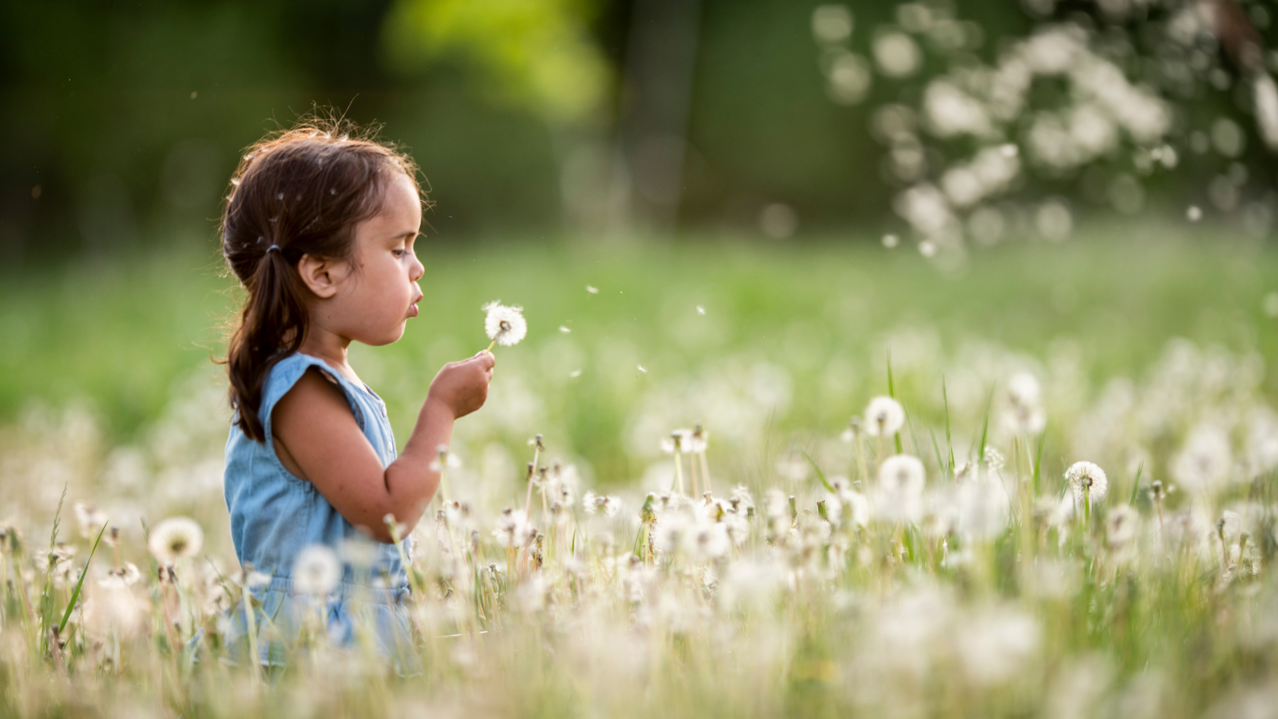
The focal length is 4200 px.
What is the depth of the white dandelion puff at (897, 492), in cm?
311.8
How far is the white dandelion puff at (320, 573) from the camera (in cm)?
308.2
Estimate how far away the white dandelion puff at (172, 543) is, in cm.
323.9
